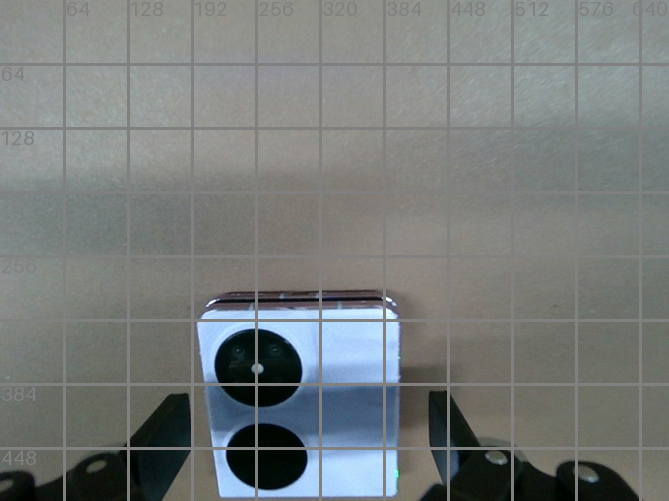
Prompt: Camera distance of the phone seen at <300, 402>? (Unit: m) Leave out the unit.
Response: 0.147

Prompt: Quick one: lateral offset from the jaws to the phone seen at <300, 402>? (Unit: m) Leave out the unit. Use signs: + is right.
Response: -0.003

